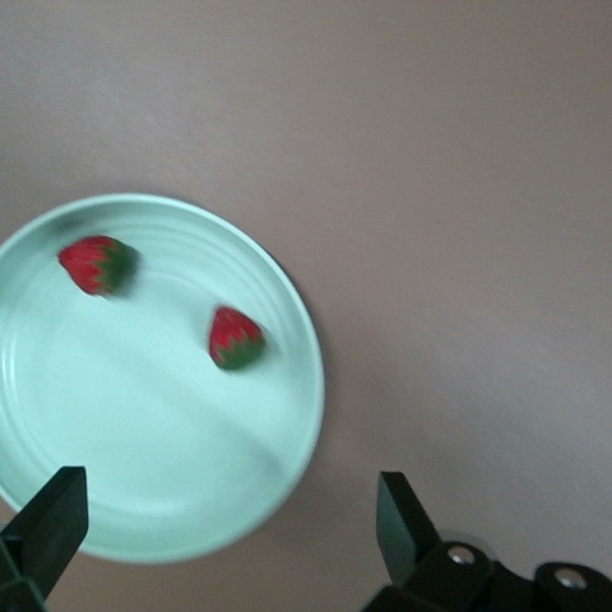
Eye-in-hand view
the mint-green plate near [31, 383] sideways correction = left by 0.12 metres
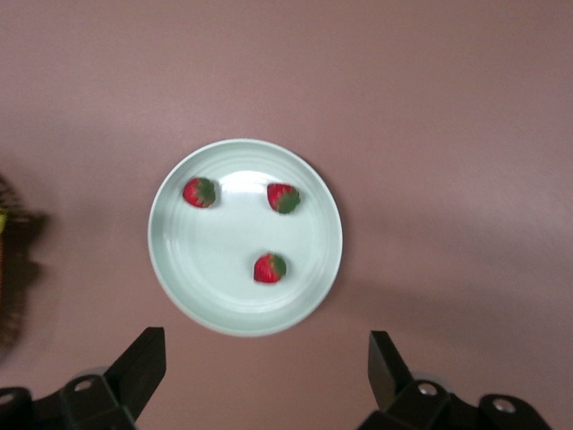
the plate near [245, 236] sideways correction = left by 0.04 metres
